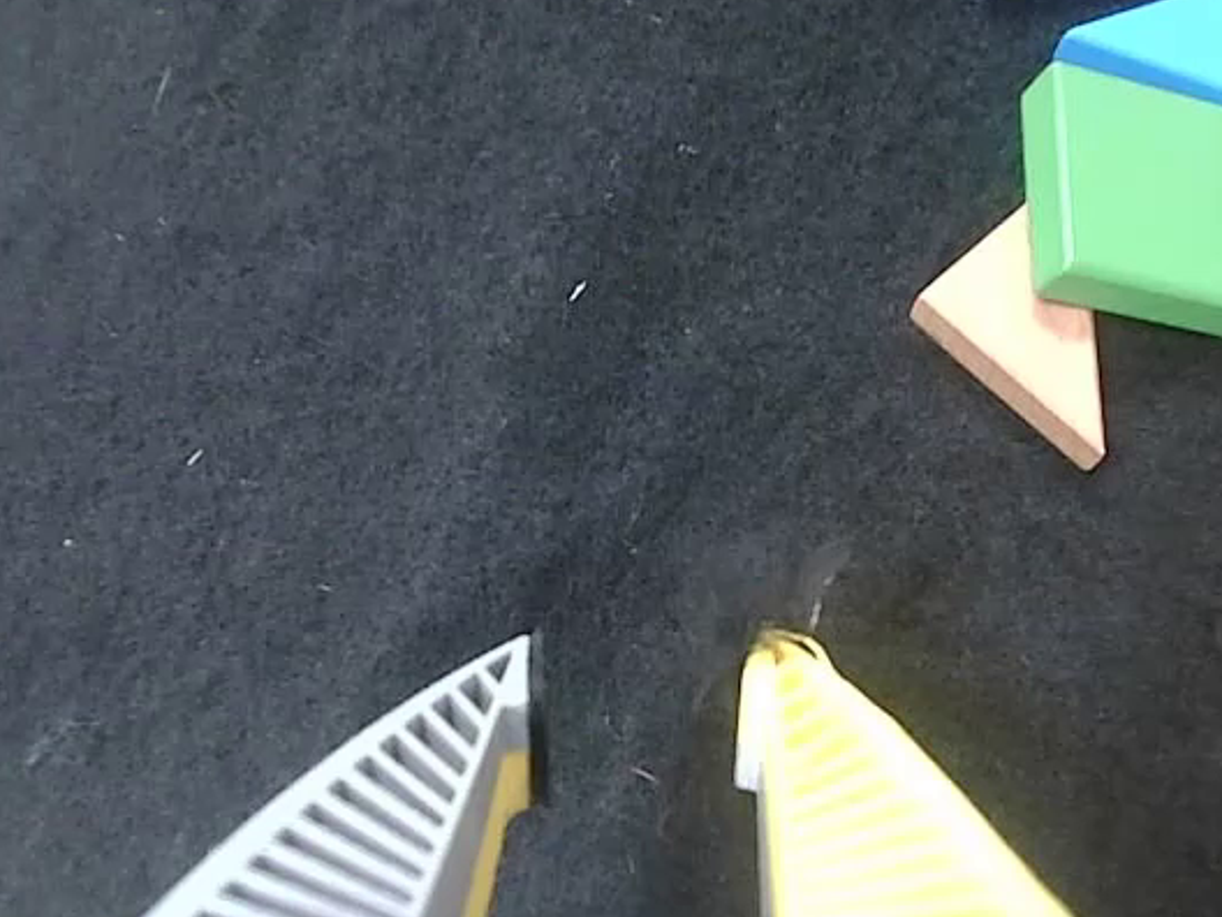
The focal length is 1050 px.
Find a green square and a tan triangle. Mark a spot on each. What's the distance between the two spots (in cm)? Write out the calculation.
Green square: at (1156, 197), depth ≈ 14.4 cm
Tan triangle: at (1024, 336), depth ≈ 14.8 cm
Gap across the image ≈ 2.5 cm
Depth gap = 14.8 − 14.4 = 0.4 cm
Straight-line distance = √(gap across the image² + depth gap²) = √(2.5² + 0.4²) = 2.5 cm
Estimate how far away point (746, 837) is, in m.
0.143
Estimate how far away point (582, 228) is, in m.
0.168
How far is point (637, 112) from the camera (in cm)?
17.2
